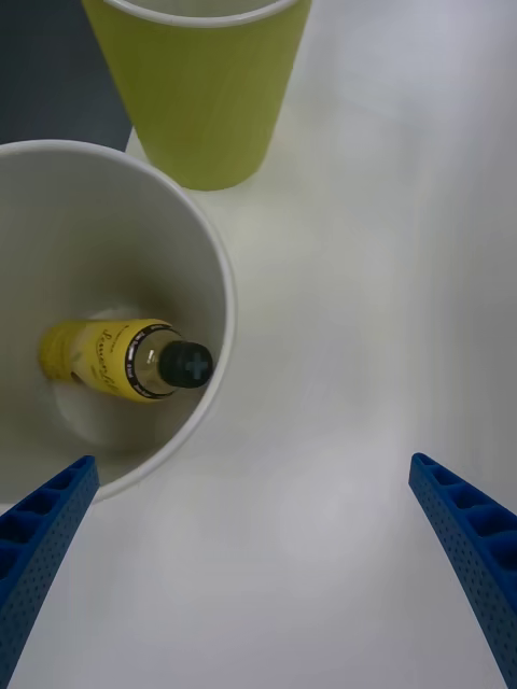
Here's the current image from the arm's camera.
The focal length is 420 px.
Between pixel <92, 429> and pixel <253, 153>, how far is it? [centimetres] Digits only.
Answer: 34.0
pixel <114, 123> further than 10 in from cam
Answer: Yes.
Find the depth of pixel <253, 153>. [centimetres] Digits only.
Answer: 46.3
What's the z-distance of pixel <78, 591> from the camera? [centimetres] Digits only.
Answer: 39.3
